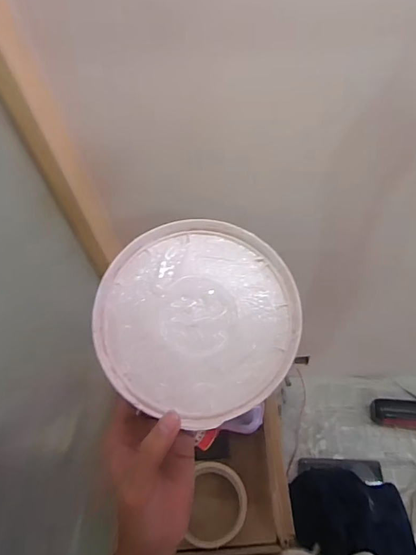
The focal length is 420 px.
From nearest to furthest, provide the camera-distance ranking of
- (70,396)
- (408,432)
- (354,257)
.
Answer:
1. (354,257)
2. (70,396)
3. (408,432)

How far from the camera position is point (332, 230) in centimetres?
52.9

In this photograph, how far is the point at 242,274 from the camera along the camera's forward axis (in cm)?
38.2

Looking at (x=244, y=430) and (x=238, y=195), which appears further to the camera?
(x=244, y=430)

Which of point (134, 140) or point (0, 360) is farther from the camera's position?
point (0, 360)

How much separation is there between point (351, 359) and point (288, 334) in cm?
55.1

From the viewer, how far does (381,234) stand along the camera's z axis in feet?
1.75

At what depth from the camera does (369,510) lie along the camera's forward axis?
0.75 m

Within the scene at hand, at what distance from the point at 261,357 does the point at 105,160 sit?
0.27 metres

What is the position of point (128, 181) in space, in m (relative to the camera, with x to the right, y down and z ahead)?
(-0.091, -0.111, 0.480)

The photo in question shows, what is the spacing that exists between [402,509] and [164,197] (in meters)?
0.76

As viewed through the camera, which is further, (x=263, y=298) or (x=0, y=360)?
(x=0, y=360)

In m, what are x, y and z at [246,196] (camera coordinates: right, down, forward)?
(0.049, -0.102, 0.521)

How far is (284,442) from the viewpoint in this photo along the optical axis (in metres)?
0.91

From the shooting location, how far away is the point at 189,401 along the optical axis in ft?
1.13

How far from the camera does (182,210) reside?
0.52 m

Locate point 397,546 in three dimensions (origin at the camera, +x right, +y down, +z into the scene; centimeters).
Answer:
(33.6, 47.6, 76.7)

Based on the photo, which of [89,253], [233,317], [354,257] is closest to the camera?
[233,317]

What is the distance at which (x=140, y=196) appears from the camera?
49.7 cm

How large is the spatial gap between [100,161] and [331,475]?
2.314ft

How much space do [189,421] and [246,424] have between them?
28.1 cm

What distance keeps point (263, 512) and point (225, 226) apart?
0.40 metres

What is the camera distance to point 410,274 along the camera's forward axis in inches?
23.68
